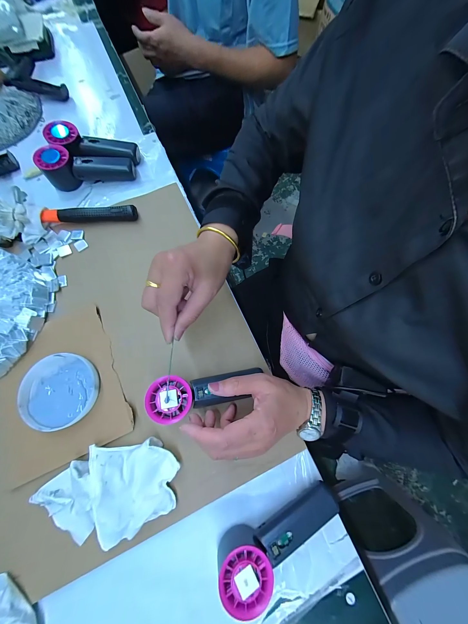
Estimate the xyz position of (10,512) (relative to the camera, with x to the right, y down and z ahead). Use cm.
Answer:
(-28.2, 25.3, 28.8)

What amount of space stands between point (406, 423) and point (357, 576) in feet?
0.638

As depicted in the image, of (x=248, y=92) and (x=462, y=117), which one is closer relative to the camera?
(x=462, y=117)

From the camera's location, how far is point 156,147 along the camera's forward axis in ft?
1.548

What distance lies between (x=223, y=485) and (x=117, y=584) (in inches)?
6.23

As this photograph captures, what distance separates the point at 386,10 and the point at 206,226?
216 mm

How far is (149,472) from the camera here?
0.285m

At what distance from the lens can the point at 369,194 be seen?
0.627ft

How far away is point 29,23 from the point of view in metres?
0.568

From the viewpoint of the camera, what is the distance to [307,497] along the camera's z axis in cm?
28.2

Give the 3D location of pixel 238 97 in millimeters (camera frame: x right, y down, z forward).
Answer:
(12, -622, 661)

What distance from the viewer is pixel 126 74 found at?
0.544 m

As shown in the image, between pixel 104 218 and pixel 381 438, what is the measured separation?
544 mm

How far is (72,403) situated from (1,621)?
0.216 metres

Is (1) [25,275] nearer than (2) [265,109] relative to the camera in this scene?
No

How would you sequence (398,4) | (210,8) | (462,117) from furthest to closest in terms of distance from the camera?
(210,8)
(398,4)
(462,117)

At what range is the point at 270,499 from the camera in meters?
0.301

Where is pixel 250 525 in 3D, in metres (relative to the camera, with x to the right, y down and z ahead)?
(0.021, 0.270, 0.288)

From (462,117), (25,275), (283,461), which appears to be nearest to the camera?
(462,117)

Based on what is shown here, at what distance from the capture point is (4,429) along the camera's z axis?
0.315 meters

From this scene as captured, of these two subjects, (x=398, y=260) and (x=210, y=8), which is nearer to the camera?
(x=398, y=260)

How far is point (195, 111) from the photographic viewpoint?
2.284 ft

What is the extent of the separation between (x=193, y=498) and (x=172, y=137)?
97.4cm
